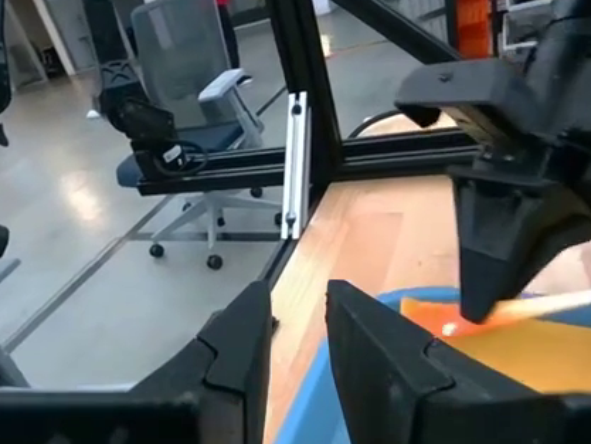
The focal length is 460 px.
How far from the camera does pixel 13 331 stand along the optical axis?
1.944 metres

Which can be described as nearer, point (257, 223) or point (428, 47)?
point (428, 47)

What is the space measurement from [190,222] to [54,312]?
2.581 ft

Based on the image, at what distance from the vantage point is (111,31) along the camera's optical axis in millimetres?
523

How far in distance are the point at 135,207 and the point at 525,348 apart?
2.746m

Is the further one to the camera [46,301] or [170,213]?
[170,213]

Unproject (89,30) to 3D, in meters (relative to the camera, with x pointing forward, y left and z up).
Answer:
(0.511, 0.241, 0.224)

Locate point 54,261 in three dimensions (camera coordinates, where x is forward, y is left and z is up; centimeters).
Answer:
(243.1, 134.8, -22.2)

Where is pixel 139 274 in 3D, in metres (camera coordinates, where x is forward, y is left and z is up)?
(2.084, 0.734, -0.246)

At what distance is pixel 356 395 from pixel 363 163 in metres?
0.433

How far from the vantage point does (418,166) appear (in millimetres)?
482

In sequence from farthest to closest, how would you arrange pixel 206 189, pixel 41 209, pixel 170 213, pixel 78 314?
pixel 41 209
pixel 170 213
pixel 78 314
pixel 206 189

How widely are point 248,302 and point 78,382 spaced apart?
1753mm

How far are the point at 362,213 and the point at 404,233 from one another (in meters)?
0.058

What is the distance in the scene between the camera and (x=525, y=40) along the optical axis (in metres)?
1.862

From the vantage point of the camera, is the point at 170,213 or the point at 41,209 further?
the point at 41,209

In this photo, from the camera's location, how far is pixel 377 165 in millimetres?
497

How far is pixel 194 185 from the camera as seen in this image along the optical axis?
599 mm

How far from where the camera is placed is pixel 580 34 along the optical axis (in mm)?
231

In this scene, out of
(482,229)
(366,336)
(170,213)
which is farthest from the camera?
(170,213)

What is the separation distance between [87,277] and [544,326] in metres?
2.250

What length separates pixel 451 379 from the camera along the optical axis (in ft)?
0.208

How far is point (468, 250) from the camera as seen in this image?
248mm
